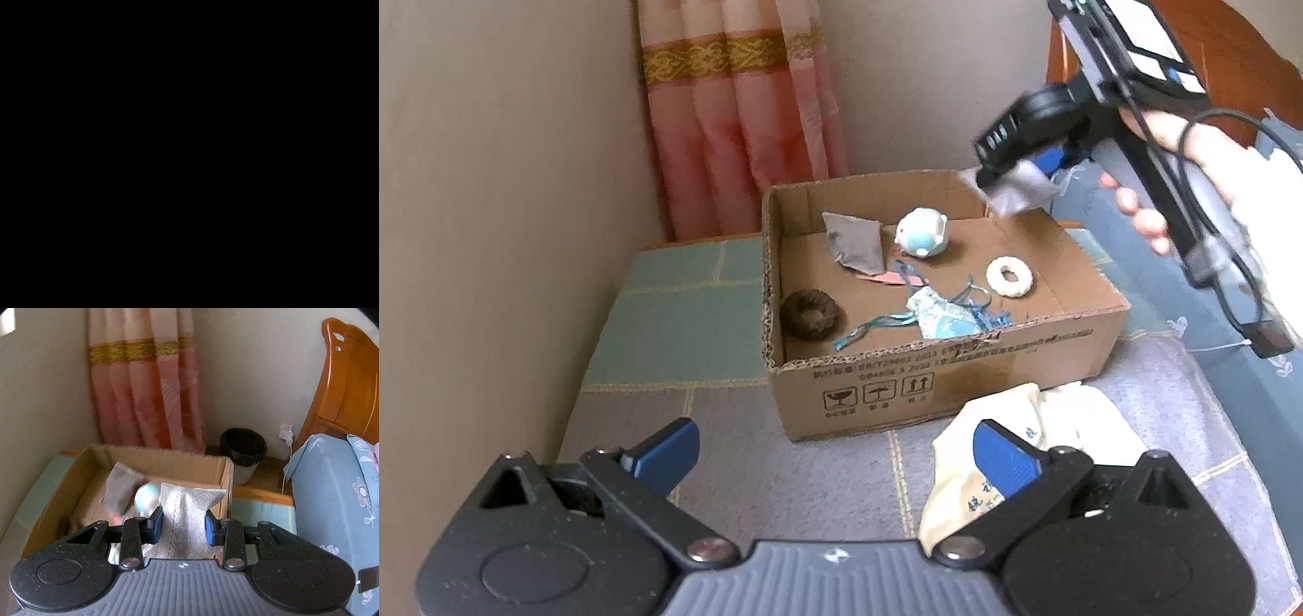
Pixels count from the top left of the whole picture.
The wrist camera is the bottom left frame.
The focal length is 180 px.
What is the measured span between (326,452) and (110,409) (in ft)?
2.906

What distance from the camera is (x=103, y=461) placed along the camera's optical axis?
1.025 ft

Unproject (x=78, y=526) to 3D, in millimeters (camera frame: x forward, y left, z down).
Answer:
(229, 164, 87)

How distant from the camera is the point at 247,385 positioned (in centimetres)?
78.9

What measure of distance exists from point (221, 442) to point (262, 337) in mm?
596

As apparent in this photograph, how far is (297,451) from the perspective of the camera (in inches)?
30.68

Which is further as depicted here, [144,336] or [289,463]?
[289,463]

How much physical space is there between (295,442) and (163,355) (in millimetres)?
850

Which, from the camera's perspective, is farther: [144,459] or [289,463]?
[289,463]

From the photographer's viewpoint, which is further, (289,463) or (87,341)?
(289,463)

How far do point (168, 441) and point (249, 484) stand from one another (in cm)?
58.5

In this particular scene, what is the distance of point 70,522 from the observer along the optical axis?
0.746ft

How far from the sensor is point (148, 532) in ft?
0.308

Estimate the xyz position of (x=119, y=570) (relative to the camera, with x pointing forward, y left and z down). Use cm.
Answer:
(5.3, 2.3, 3.6)

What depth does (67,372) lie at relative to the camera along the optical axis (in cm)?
37.4

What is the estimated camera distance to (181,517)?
0.422ft

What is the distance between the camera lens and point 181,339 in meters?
0.474
